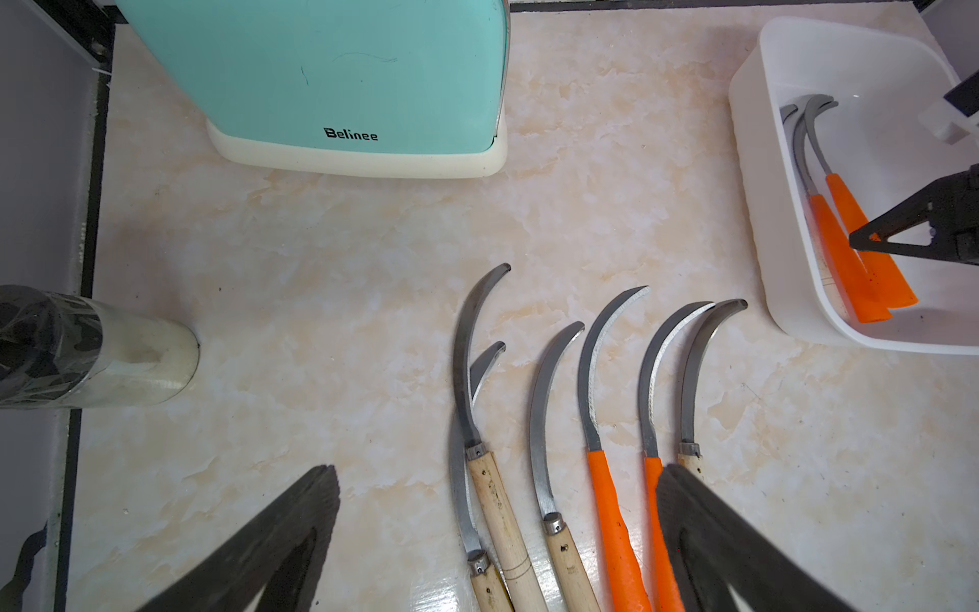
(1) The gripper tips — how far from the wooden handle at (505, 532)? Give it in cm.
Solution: 20.8 centimetres
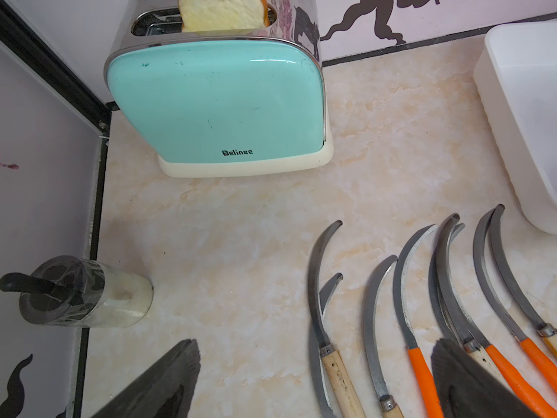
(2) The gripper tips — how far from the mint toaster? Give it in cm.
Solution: 26.8 centimetres
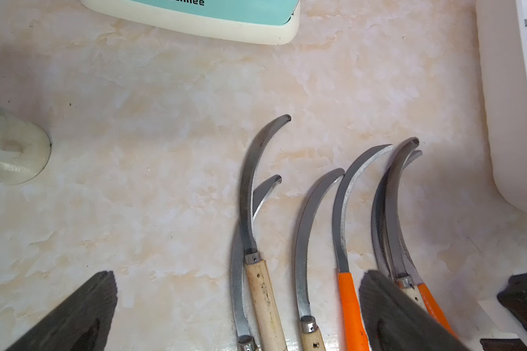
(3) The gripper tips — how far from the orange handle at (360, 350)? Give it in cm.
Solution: 25.9 centimetres
